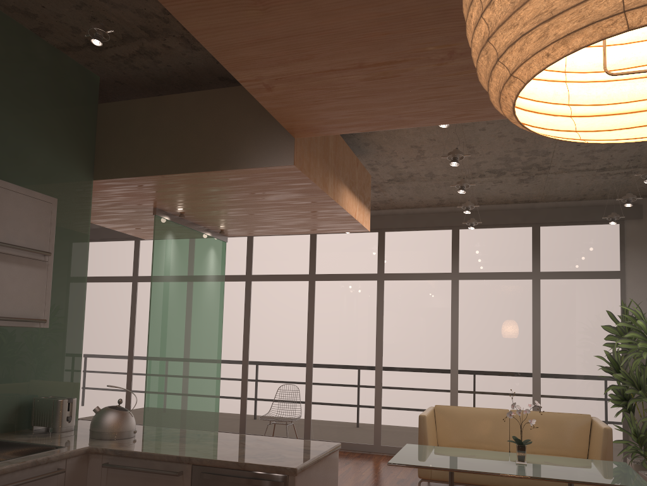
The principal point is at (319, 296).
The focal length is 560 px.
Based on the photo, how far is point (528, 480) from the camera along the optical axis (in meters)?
5.31

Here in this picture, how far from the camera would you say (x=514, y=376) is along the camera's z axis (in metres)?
7.17

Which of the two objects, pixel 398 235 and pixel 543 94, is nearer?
pixel 543 94

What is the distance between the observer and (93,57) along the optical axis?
383 cm

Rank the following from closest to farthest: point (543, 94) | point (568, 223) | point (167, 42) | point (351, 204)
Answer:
point (543, 94) → point (167, 42) → point (351, 204) → point (568, 223)

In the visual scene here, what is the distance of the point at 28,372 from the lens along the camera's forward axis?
3.50 meters

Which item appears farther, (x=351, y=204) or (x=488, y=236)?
(x=488, y=236)

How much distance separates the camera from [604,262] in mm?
6964

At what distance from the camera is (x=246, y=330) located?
27.6ft

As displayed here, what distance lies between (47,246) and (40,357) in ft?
2.79

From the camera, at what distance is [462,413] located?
6.15 metres

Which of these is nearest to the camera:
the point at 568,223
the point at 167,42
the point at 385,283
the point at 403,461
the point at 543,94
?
the point at 543,94

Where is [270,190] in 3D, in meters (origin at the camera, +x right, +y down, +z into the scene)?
(-0.37, -0.80, 4.17)

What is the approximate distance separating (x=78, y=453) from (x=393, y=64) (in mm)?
2516

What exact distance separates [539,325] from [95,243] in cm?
710

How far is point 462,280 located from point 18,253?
18.8ft

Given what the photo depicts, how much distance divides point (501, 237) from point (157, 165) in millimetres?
4967

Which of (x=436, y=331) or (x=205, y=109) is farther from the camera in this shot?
(x=436, y=331)

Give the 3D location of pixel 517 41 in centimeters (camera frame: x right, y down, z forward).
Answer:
(19, -25, 54)

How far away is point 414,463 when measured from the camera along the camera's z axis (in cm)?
443

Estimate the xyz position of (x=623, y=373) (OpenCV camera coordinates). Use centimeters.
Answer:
(302, 76, 553)

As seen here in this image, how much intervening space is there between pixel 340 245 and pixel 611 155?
12.2 ft

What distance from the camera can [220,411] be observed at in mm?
8429
